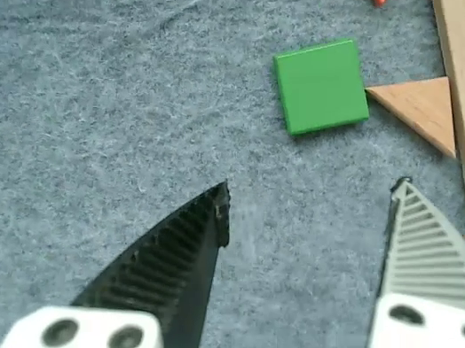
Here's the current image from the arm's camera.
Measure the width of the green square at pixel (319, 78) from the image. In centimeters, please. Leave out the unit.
3.4
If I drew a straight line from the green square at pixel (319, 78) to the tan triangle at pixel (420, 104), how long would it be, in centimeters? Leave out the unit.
4.3
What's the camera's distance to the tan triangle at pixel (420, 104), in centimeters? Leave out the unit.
16.9
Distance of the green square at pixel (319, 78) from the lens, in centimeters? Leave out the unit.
17.1
